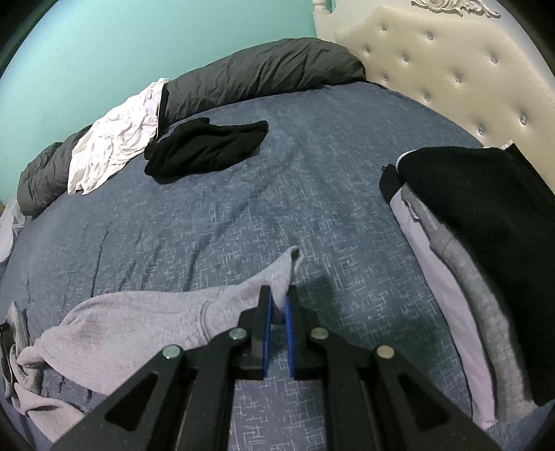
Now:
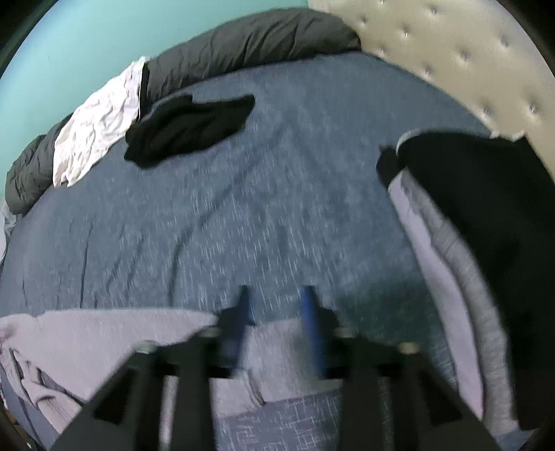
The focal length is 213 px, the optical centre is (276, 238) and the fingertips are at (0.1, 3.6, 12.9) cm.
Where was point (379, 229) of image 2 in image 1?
[383, 238]
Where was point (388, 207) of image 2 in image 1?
[391, 220]
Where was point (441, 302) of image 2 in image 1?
[443, 299]
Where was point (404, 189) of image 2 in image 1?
[404, 202]
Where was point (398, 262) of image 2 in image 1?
[401, 266]
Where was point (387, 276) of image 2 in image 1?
[391, 278]
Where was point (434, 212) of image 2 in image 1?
[430, 218]
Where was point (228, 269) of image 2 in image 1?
[243, 275]
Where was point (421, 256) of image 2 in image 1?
[422, 259]
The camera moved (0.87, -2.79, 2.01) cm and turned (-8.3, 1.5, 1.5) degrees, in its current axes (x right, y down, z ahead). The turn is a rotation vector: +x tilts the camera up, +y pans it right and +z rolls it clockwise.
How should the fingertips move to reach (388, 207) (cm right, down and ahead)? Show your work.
Same point in image 1: (391, 220)
Lens distortion: large, but it has little effect on this depth
With the camera's turn undone = (391, 220) rotated by (8.3, -1.5, -1.5) degrees = (386, 186)
Parallax in y = 186 - 207 = -21 px
Pixels from centre = 186 - 238 = -52 px
Depth = (focal length * move down - pixels from centre * move ahead) / parallax = (213 * (-2.79) - (-52) * 2.01) / (-21) = (-594.27 - (-104.52)) / (-21) = -489.75 / (-21) = 23.3 cm
Right of the camera ~ 13.6 cm
Down from the camera ~ -3.7 cm
Offset = (right, down, depth) - fingertips = (13.6, -3.7, 23.3) - (0.1, 3.6, 12.9) = (13.5, -7.3, 10.4) cm
Between the fingers? no
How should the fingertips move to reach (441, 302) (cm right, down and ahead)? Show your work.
Same point in image 1: (443, 299)
Lens distortion: large, but it has little effect on this depth
With the camera's turn undone = (443, 299) rotated by (8.3, -1.5, -1.5) degrees = (431, 262)
Parallax in y = 262 - 302 = -40 px
Pixels from centre = 262 - 238 = 24 px
Depth = (focal length * move down - pixels from centre * move ahead) / parallax = (213 * (-2.79) - 24 * 2.01) / (-40) = (-594.27 - 48.24) / (-40) = -642.51 / (-40) = 16.1 cm
Right of the camera ~ 16.7 cm
Down from the camera ~ 6.6 cm
Offset = (right, down, depth) - fingertips = (16.7, 6.6, 16.1) - (0.1, 3.6, 12.9) = (16.6, 3.0, 3.2) cm
Between the fingers? no
